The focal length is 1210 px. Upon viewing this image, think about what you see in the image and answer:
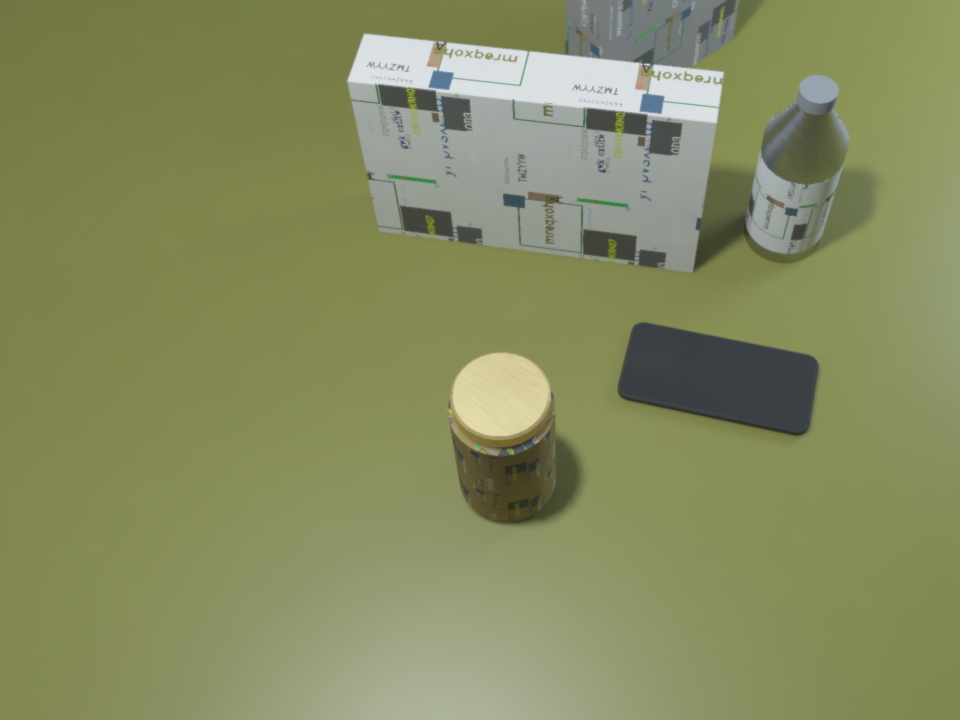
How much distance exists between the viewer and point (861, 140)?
45.41 inches

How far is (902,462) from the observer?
0.98 m

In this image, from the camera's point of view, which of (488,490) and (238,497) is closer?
(488,490)

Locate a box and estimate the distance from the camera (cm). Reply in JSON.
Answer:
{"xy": [536, 149], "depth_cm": 98.5}

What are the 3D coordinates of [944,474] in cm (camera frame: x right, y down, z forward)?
(37.3, 9.2, 97.0)

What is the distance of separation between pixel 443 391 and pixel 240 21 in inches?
20.22

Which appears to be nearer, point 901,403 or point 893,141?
point 901,403

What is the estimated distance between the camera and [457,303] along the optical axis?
1.08 metres

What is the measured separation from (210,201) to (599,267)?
38.0 cm

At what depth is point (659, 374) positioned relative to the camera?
3.358 ft

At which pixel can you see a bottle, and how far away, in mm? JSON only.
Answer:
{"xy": [797, 174], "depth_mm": 982}

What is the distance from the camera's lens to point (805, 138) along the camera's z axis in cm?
96.3

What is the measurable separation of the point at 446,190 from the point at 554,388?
19.8 cm

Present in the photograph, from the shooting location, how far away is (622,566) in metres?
0.94

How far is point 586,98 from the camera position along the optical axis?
0.94 metres

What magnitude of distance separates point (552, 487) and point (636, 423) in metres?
0.10

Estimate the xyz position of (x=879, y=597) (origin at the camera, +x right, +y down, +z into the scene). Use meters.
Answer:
(0.305, 0.181, 0.920)

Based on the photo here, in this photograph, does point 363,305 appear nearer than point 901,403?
No

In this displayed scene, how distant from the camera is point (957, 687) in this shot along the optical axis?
2.894ft
